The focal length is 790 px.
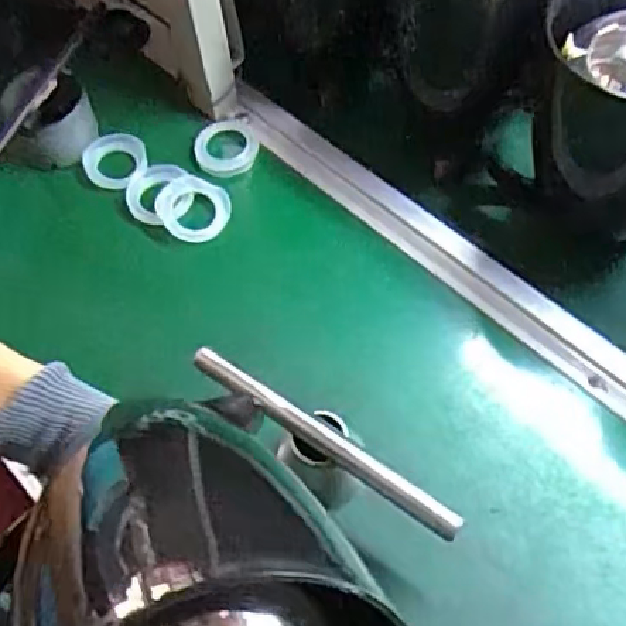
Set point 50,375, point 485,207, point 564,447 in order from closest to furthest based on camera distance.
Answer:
point 50,375 < point 564,447 < point 485,207

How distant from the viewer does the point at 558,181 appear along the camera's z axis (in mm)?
647

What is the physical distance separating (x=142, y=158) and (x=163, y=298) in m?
0.127

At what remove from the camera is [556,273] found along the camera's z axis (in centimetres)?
68.7

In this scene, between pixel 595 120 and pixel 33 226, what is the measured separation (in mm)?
493

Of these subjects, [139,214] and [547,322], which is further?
[139,214]

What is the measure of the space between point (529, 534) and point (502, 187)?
0.969ft

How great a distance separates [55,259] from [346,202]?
0.281 m

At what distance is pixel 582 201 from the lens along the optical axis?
64.6cm

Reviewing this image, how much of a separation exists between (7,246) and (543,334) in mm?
487

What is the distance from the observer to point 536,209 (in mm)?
668

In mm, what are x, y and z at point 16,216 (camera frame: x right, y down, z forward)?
(-276, -89, 727)

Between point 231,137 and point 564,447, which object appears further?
point 231,137

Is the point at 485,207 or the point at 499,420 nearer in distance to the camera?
the point at 499,420

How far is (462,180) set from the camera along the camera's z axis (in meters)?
0.693

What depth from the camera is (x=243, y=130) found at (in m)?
0.719

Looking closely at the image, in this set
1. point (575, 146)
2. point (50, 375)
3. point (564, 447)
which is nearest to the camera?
point (50, 375)

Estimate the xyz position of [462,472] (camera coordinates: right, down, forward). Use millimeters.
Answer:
(103, 110, 553)

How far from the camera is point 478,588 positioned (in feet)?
1.674

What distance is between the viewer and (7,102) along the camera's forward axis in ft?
2.455

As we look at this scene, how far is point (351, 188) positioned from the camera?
67.7 cm

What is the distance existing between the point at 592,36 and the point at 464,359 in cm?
23.9

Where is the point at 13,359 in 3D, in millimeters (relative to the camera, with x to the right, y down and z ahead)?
(-155, 24, 405)
